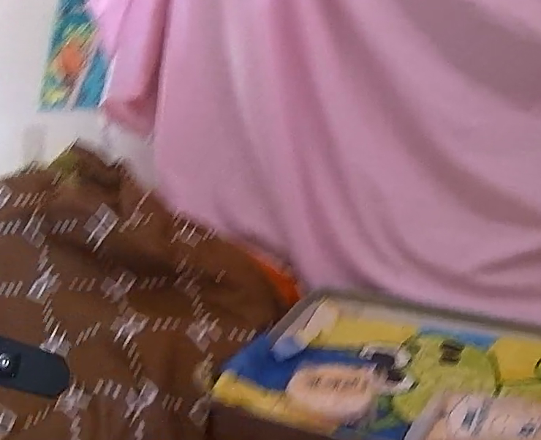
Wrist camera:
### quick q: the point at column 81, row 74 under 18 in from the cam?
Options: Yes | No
No

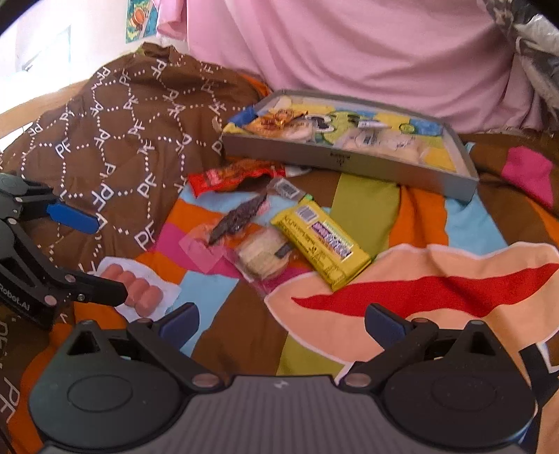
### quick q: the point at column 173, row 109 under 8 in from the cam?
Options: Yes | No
No

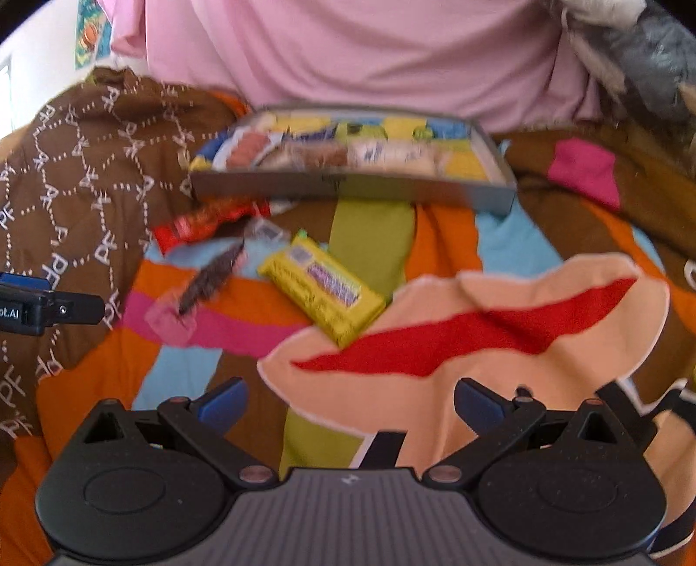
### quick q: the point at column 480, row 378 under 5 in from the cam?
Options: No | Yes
No

